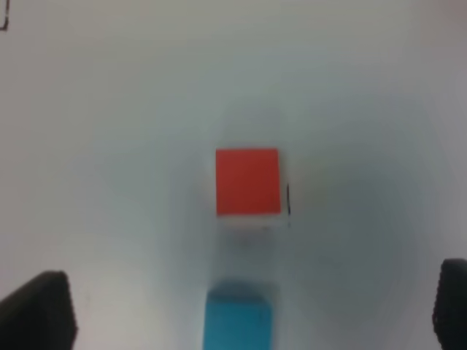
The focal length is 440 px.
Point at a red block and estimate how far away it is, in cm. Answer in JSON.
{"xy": [249, 182], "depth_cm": 27.2}
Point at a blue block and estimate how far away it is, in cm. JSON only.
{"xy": [238, 319], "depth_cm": 26.2}
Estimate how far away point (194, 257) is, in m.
0.298
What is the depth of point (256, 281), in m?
0.298
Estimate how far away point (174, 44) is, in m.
0.327
